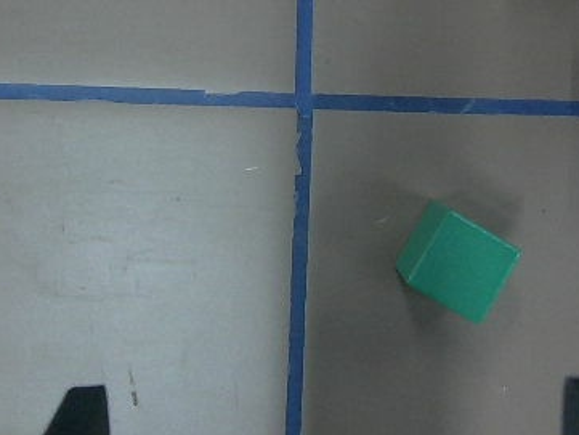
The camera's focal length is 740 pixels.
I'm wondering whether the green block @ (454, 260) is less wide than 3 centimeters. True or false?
false
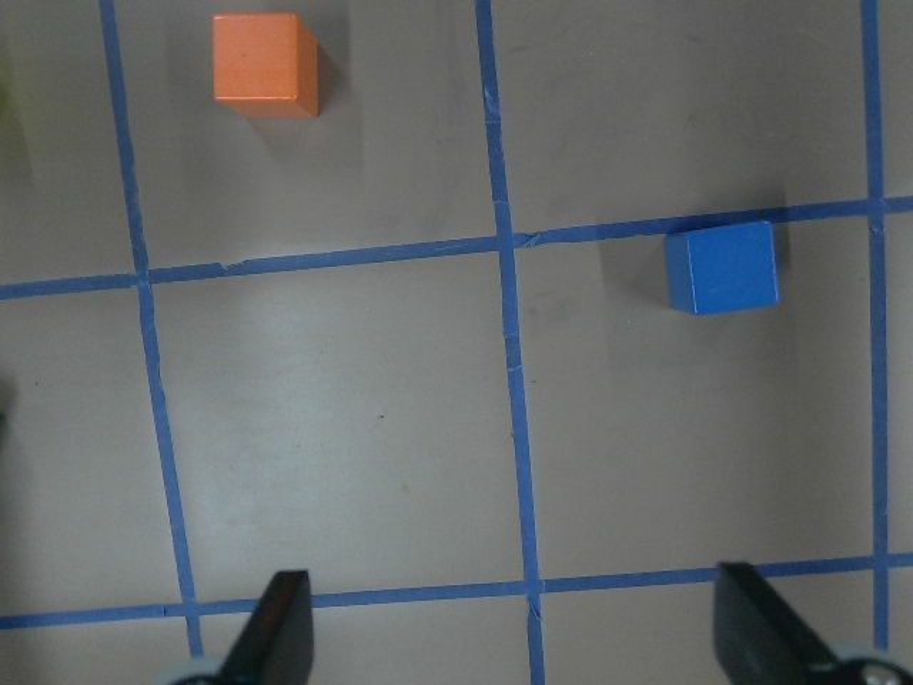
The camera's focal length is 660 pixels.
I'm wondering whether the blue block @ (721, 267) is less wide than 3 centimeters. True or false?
false
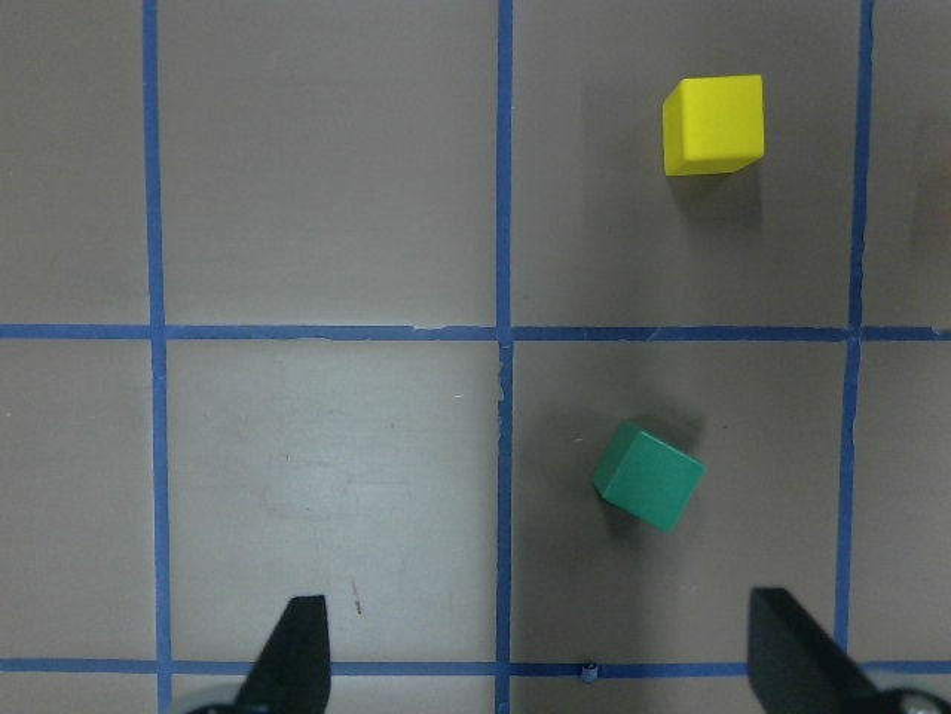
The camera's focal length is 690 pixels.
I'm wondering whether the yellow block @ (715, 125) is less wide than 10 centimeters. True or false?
true
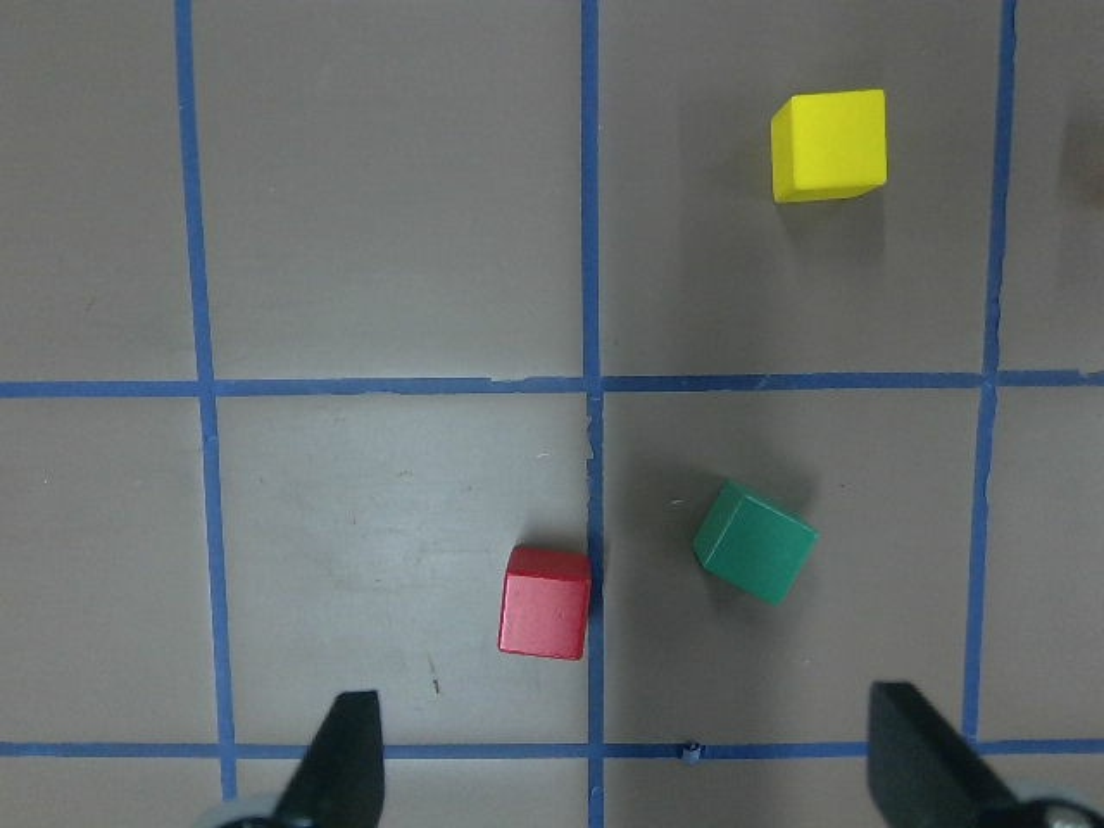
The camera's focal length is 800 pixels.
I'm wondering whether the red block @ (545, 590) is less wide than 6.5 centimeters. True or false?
true
